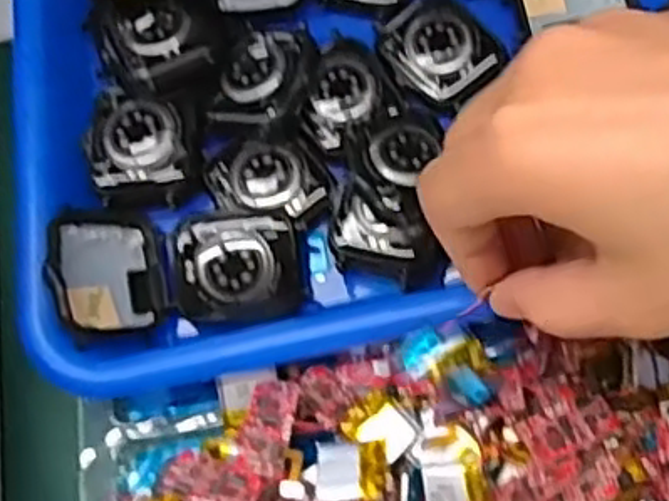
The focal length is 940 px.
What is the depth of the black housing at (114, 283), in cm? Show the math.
Opposite edges: (46, 274), (163, 274)
True size: about 3.8 cm
Size in pixels = 163 - 46 = 117 px
Distance from the camera = focal length * true size / size in pixels = 940 * 3.8 / 117 = 30.5 cm
